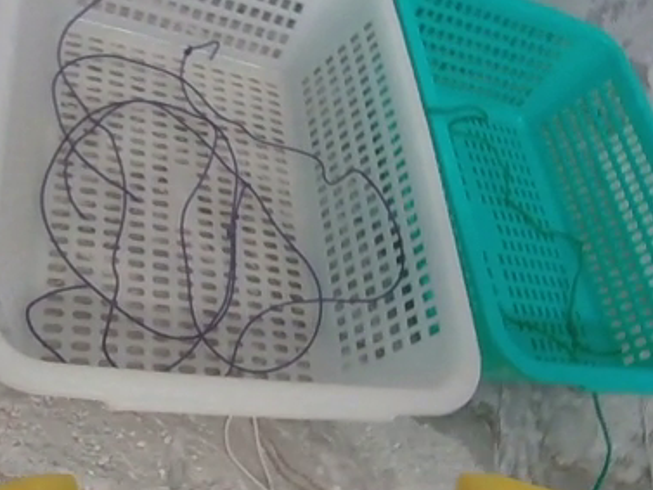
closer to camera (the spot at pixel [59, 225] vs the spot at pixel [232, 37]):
The spot at pixel [59, 225].
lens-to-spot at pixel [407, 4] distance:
0.521m.
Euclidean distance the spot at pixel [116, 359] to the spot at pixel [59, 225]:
0.090m.
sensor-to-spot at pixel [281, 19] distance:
0.531m.
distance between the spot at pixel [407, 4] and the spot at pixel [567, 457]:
0.359m.
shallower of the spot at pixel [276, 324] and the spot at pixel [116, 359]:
The spot at pixel [116, 359].
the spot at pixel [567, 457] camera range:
0.521m.
